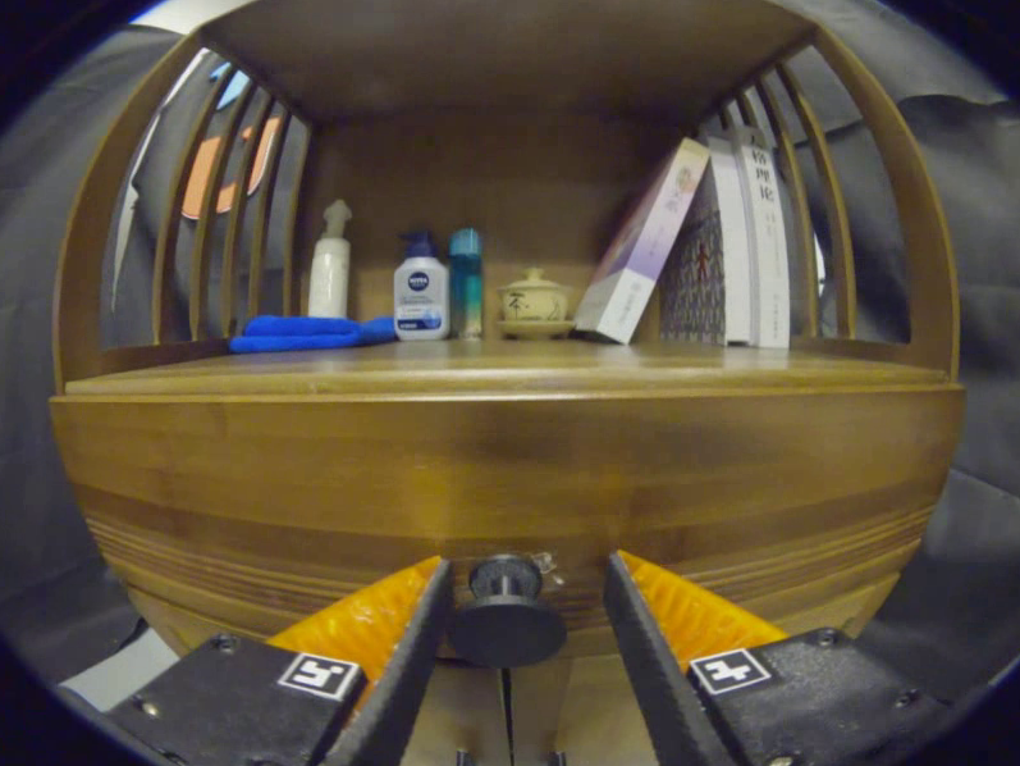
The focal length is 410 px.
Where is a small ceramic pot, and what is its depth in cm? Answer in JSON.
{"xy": [531, 297], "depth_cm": 39.1}
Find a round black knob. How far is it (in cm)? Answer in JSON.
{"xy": [508, 633], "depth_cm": 11.2}
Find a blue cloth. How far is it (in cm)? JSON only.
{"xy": [275, 332], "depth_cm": 31.7}
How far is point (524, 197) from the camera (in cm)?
43.8
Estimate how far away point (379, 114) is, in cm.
38.3
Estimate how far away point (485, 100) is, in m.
0.379
